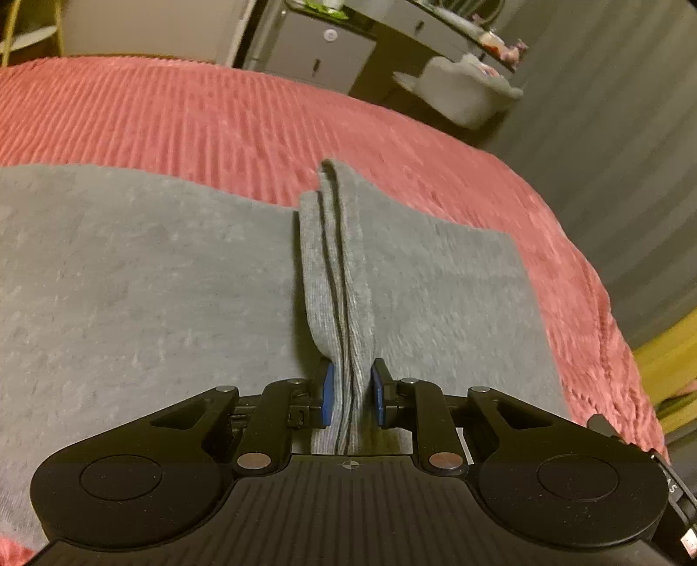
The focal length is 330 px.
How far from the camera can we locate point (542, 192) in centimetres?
137.3

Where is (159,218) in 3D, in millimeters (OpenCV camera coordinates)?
(-110, -41, 163)

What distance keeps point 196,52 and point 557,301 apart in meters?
1.978

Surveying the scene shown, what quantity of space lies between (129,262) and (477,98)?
153.2cm

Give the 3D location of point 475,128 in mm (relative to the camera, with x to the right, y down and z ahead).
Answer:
(628, -805, 1410)

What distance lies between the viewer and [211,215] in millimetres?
182

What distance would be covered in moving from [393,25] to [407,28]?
0.066m

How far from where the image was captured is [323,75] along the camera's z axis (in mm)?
1230

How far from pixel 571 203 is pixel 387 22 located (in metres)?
1.172

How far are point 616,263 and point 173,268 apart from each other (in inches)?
59.30

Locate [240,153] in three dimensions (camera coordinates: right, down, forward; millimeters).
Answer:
(-99, -124, 269)

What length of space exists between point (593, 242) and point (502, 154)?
734 millimetres

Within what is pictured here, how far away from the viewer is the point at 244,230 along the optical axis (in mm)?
189

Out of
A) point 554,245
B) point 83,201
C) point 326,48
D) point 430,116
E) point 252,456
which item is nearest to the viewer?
point 252,456

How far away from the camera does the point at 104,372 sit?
129 mm

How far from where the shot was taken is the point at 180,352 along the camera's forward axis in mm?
153

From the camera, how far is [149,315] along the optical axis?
15.3 cm

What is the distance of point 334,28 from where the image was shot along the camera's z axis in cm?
104.4

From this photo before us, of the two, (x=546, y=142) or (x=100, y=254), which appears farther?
(x=546, y=142)

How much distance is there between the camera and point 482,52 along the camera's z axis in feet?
4.179

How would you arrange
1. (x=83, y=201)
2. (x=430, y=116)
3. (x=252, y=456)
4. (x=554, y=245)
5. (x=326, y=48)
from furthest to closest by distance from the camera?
(x=430, y=116) > (x=326, y=48) > (x=554, y=245) > (x=83, y=201) > (x=252, y=456)

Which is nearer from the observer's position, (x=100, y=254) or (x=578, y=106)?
(x=100, y=254)

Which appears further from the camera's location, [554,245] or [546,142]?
[546,142]
